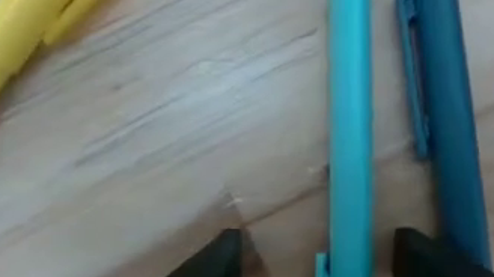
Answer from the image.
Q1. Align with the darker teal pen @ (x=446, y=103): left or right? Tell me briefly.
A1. The darker teal pen @ (x=446, y=103) lies to the gripper's right.

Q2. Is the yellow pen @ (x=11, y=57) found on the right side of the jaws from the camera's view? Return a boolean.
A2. False

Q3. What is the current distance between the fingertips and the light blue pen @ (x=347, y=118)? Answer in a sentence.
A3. The light blue pen @ (x=347, y=118) sits 0.033 meters from the gripper's fingertips.

